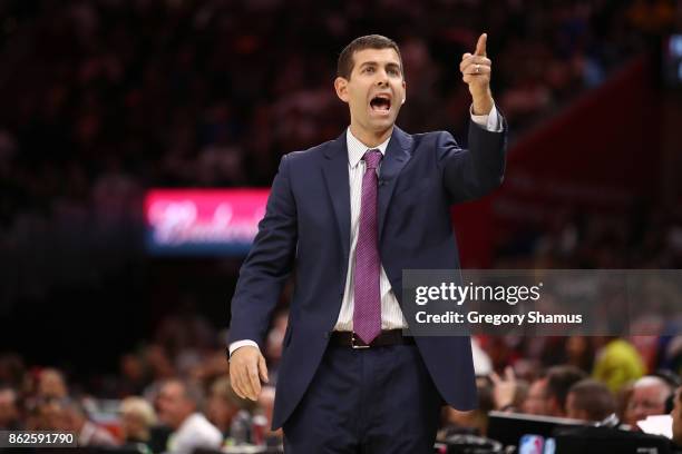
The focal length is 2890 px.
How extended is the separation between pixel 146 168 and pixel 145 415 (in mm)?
13132

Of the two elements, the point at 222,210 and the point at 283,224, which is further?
the point at 222,210

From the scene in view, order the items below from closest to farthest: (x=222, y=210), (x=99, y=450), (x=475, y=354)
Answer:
1. (x=99, y=450)
2. (x=475, y=354)
3. (x=222, y=210)

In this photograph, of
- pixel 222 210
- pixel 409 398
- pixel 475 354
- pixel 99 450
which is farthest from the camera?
pixel 222 210

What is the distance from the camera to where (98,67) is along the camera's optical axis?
1411 inches

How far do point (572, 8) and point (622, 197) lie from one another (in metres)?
2.86

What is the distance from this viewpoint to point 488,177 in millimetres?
8062

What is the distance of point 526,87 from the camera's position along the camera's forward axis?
30.9m

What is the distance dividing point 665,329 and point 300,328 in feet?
10.5

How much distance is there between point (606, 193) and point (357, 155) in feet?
72.9

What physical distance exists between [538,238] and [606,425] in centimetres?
1756

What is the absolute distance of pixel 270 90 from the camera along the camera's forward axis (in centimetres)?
3422

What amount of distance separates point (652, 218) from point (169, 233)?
16.0ft

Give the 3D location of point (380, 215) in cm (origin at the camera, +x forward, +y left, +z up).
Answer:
(841, -11, 3)

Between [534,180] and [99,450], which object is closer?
[99,450]

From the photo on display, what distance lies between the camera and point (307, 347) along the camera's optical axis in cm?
828

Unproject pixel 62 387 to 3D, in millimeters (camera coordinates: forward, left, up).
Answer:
(21078, 2025, -1173)

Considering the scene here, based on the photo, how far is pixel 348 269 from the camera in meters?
8.38

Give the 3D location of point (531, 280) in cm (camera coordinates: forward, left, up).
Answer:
(920, -60, -17)

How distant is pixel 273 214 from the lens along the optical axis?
28.5 ft

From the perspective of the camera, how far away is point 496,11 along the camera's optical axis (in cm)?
3259

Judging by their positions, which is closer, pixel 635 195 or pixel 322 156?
pixel 322 156

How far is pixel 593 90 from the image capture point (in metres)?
30.3
